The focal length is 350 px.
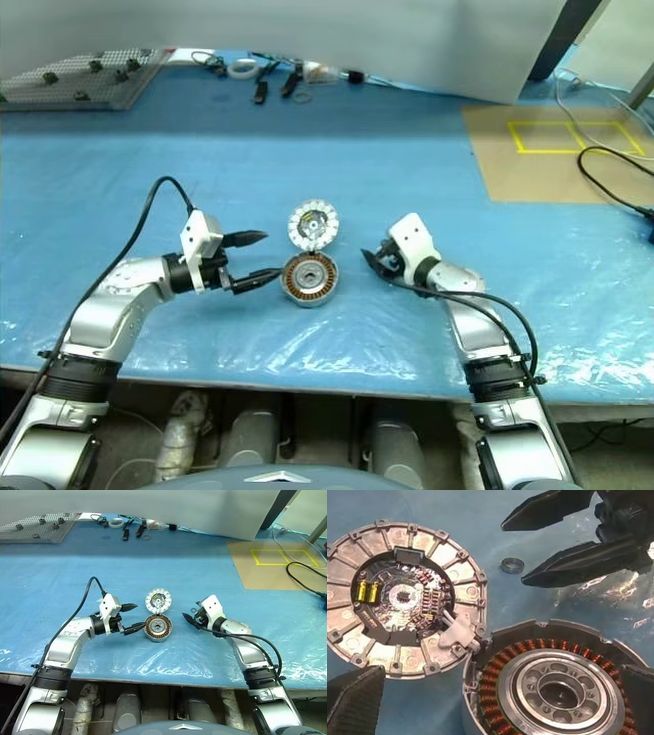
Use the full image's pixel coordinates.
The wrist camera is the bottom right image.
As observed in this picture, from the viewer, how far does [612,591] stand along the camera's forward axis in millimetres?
292

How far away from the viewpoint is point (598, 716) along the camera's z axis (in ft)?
0.50

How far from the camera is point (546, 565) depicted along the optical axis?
0.25 meters

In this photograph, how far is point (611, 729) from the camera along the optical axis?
0.489 ft

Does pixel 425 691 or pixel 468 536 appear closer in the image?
pixel 425 691

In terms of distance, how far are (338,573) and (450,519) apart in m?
0.22

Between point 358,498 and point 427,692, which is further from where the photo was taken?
point 358,498

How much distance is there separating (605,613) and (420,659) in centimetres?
16.2

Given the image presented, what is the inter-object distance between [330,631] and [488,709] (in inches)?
3.13

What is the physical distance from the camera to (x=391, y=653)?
158 millimetres

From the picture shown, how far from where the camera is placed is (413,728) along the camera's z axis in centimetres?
17.8

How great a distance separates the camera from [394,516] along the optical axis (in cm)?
36.8

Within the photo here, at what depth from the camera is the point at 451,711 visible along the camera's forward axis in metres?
0.19

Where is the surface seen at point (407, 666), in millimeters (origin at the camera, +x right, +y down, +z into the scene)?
(-38, 25, 157)

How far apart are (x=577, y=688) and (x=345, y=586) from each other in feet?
0.40

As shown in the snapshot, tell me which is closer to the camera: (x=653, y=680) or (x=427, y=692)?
(x=653, y=680)

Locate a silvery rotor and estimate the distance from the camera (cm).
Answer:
[561,695], 16.4 cm

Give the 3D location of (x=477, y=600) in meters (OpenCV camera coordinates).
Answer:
(-0.007, -0.006, 0.184)
